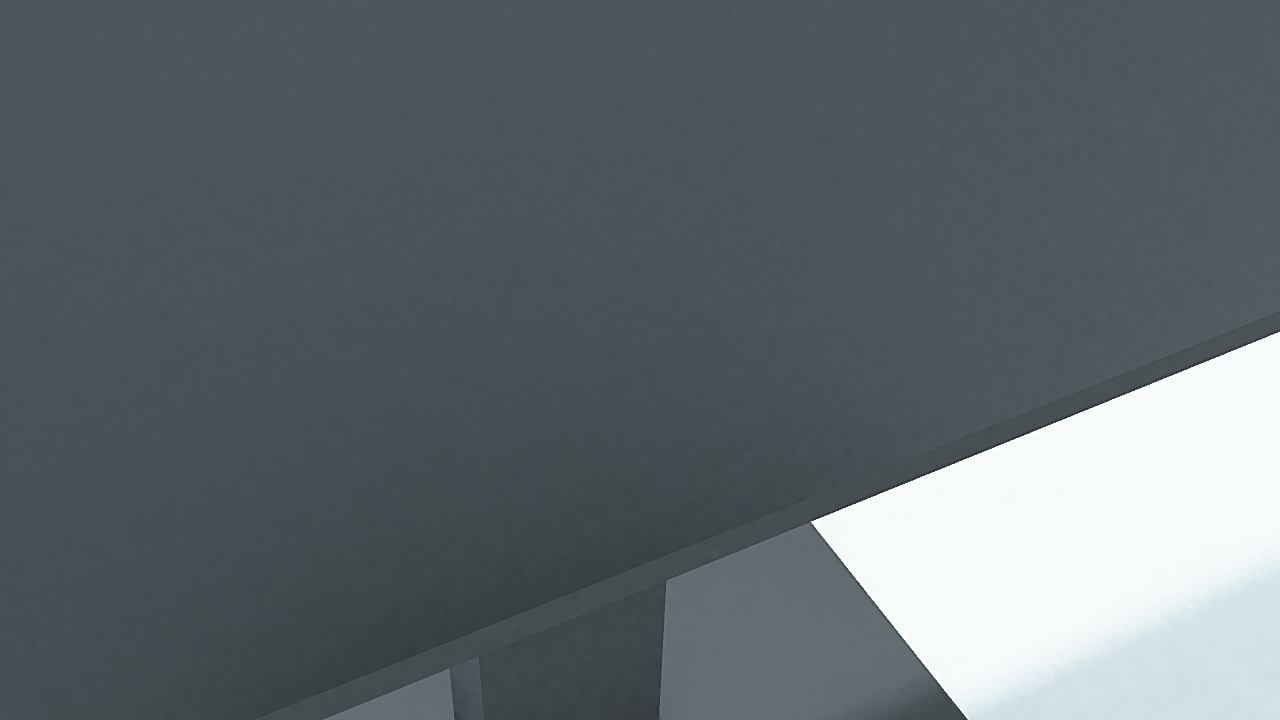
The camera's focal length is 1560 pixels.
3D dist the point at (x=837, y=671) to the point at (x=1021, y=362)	0.12 m
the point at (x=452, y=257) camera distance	0.30 m
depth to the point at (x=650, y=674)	0.45 m
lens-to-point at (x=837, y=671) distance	0.48 m
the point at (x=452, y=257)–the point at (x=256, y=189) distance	0.04 m
